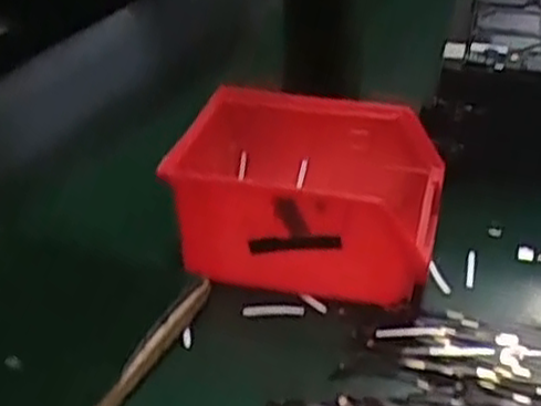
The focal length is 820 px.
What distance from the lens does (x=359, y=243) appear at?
0.419m

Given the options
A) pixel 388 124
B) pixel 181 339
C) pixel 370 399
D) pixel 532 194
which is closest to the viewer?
pixel 370 399

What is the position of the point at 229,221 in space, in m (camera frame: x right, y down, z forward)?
(-0.021, 0.010, 0.427)

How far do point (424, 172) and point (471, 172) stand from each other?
8.5 centimetres

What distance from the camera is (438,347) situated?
0.407 metres

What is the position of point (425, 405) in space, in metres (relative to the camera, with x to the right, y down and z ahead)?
(0.071, 0.093, 0.378)

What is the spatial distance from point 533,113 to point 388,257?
0.540 ft

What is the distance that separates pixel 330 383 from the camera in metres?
0.389

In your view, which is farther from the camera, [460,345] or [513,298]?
[513,298]

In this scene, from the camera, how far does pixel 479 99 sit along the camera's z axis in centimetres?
53.1

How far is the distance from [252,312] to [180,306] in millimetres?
44

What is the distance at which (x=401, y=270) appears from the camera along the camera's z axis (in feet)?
1.384

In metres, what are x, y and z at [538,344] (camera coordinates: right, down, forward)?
(0.134, 0.071, 0.408)

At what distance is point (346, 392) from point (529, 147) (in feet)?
0.770

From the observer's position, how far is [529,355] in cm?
40.1

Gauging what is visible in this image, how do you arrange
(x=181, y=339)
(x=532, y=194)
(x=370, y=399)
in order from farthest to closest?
(x=532, y=194) > (x=181, y=339) > (x=370, y=399)

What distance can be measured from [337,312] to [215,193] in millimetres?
91

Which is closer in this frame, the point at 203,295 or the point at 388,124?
the point at 203,295

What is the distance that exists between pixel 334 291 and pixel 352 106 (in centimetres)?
11.3

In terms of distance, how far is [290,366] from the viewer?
40.5cm

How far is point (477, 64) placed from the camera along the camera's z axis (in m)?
0.523

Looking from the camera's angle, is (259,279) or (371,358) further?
(259,279)

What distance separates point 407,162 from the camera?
0.497 meters
